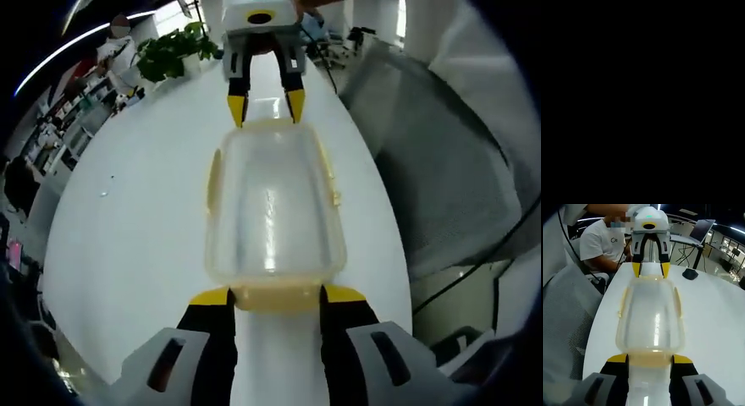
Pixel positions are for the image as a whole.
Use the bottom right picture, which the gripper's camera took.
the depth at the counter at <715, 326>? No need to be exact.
Roughly 0.22 m

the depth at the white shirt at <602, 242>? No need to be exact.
Roughly 0.49 m

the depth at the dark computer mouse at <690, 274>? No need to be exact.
Roughly 0.36 m

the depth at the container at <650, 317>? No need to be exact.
Roughly 0.20 m

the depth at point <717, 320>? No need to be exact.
Roughly 0.23 m

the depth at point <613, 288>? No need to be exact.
Roughly 0.32 m

